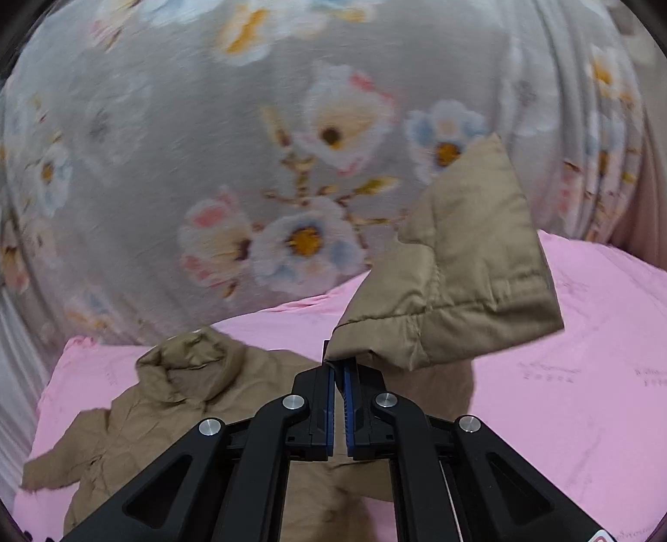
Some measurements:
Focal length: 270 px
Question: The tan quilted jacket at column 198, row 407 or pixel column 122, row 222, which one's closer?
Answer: tan quilted jacket at column 198, row 407

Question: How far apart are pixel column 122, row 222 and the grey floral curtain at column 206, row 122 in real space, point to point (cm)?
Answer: 26.6

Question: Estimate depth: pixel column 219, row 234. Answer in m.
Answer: 0.469

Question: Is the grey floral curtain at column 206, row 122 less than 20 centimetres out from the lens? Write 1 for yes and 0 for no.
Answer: 0

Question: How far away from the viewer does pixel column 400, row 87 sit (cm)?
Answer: 35.7

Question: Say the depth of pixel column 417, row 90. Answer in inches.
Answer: 14.1

